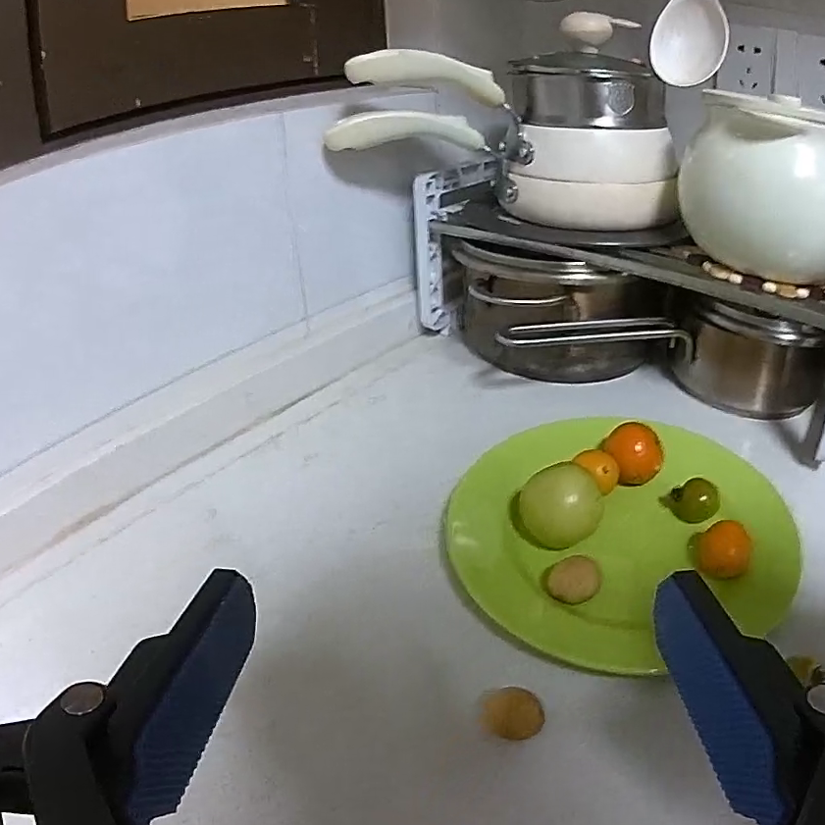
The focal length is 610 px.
1. From the camera's view, compared with the pot rack at 452,200, is the green plate at 638,545 right or left?
Right
2. In the camera's frame, what displacement brings the orange at 633,443 to where the green tomato at 556,505 is? Give left/right, up/down and forward/back. Answer in mm.
Left: 60 millimeters, then down: 33 millimeters, then back: 50 millimeters
3. is the green tomato at 556,505 less than 110 millimeters across
(Y/N)
Y
4. In the image, is the pot rack at 452,200 down or up with respect to the green plate at 638,545?
Up
5. To reach where the green plate at 638,545 sits, must the pot rack at 452,200 move closer to the camera or farther from the camera?
Closer
